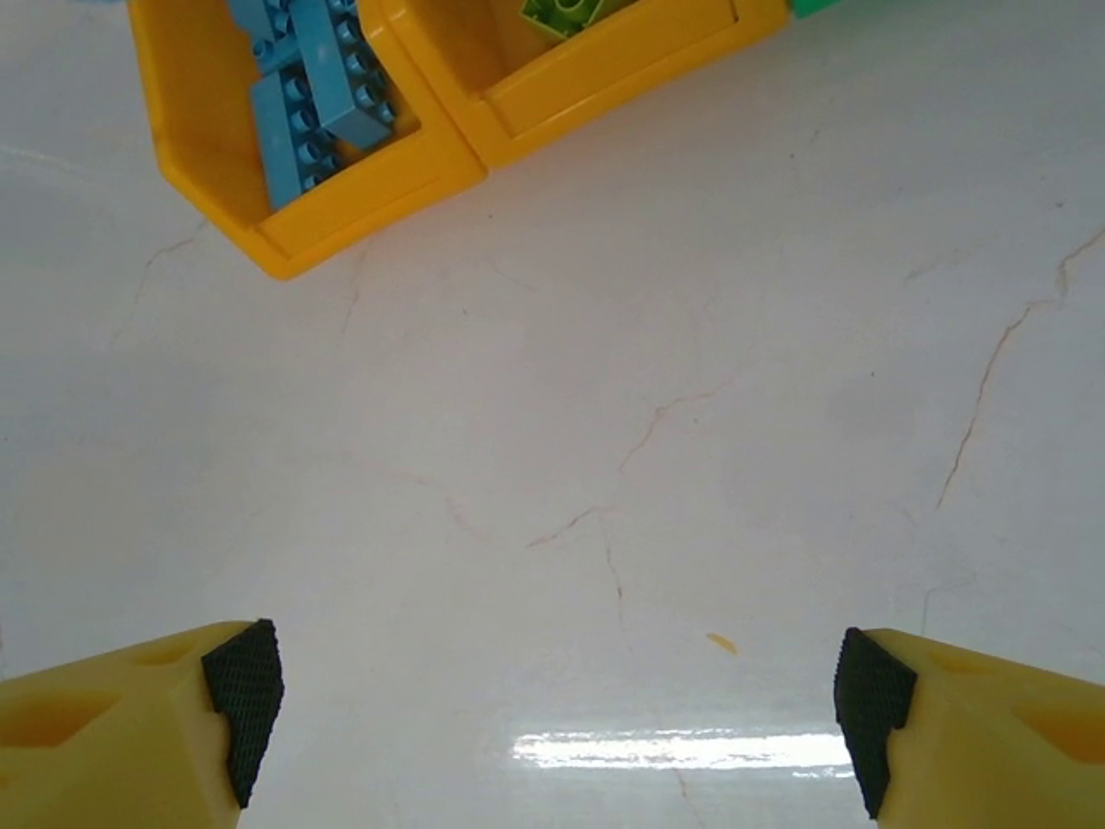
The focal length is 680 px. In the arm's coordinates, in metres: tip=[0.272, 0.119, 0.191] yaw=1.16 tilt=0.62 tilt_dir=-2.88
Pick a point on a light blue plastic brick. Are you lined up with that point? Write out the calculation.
Light blue plastic brick: at (339, 61)
Spot straight below the gripper: (748, 507)
Gap right in the picture ≈ -0.167 m
Gap up in the picture ≈ 0.189 m
Picture right, in the arm's axes = (cos(yaw), sin(yaw)) = (cos(1.16), sin(1.16)) = (0.399, 0.917)
Picture up, in the arm's axes = (-sin(yaw), cos(yaw)) = (-0.917, 0.399)
Move = gap right × picture right + gap up × picture up = -0.167 × (0.399, 0.917) + 0.189 × (-0.917, 0.399) = (-0.240, -0.078) m
Target = tip + move = (0.272, 0.119) + (-0.240, -0.078) = (0.032, 0.041) m
Length of the move = √((-0.240)² + (-0.078)²) = 0.252 m
Lined up (within 0.02 m)? 0.252 ≥ 0.02, so no
